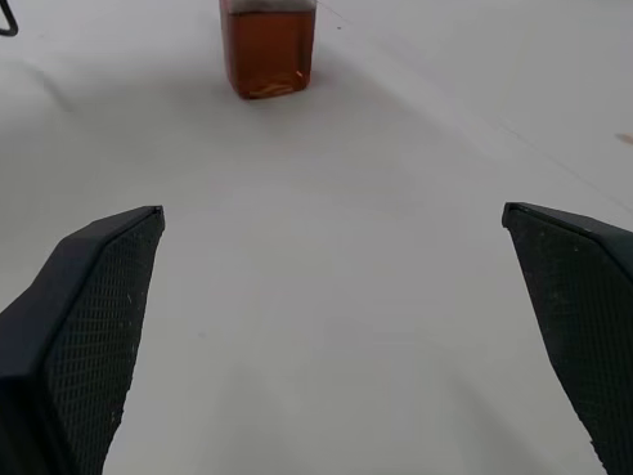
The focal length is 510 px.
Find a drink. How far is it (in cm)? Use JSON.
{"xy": [269, 45], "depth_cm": 31.7}
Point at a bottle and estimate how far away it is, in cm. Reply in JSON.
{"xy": [266, 9], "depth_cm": 29.9}
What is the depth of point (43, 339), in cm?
5.9
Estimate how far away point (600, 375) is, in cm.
7.3
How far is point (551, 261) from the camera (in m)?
0.087
